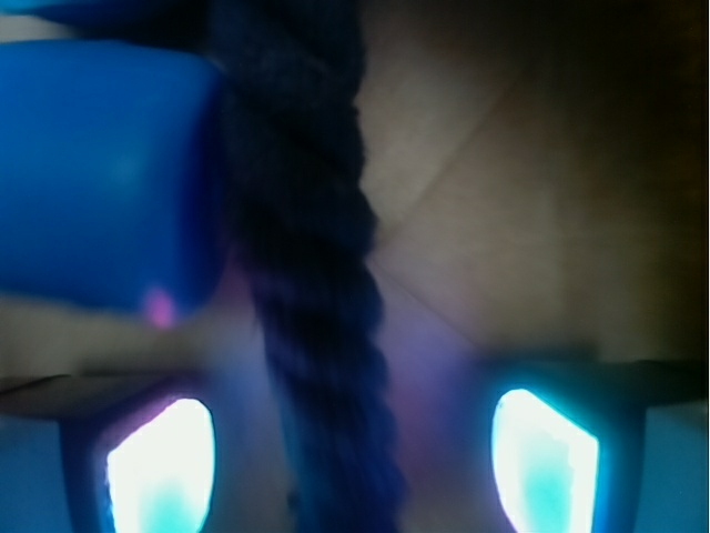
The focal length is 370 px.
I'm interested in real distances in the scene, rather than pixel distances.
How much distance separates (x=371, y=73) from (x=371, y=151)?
0.01 m

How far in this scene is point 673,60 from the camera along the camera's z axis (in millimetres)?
66

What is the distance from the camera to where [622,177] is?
0.239ft

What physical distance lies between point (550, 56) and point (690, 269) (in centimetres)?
5.4

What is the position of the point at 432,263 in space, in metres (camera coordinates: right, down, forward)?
(0.020, -0.002, 0.077)

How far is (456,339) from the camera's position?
0.08 m

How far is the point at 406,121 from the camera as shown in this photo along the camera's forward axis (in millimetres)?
74

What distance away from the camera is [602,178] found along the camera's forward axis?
74mm

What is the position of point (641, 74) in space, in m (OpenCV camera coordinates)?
(0.064, -0.041, 0.069)

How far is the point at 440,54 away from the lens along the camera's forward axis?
0.07m

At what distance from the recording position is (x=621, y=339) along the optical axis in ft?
0.25

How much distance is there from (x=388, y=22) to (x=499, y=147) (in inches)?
1.34

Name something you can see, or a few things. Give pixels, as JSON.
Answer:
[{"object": "rope", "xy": [311, 278]}]

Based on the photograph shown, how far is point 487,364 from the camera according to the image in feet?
0.26
